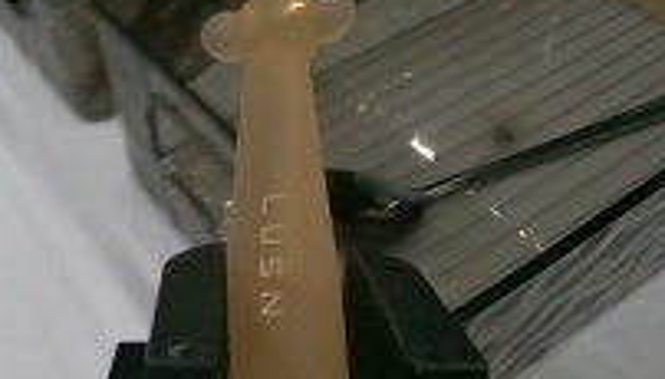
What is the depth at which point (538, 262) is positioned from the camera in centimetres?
15.9

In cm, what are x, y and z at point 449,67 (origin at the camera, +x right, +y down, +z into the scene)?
(4.8, -5.1, 32.5)

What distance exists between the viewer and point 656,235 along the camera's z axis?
0.697 feet

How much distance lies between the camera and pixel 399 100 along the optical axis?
0.309m

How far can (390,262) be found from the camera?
93 mm

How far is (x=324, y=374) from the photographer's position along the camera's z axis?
0.287 feet

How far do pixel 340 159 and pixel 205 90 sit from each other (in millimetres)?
58

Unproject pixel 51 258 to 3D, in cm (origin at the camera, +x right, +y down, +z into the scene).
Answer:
(-10.0, 2.4, 24.2)

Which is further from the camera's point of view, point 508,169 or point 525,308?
point 508,169

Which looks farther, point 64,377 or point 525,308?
point 64,377

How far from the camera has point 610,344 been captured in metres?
0.235

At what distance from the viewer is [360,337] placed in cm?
8.7

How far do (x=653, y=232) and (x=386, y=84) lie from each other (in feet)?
0.458

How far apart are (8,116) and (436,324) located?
0.265 metres

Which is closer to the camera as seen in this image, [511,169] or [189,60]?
[189,60]

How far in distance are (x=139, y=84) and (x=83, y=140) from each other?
8.5 centimetres

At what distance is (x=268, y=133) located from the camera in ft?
0.405
